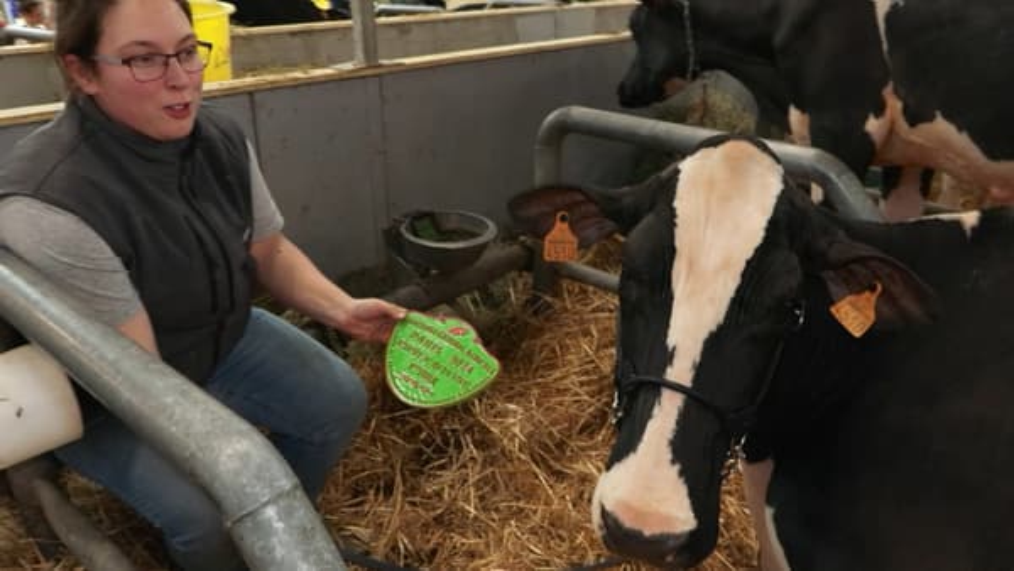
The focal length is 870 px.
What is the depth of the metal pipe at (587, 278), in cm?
325.8
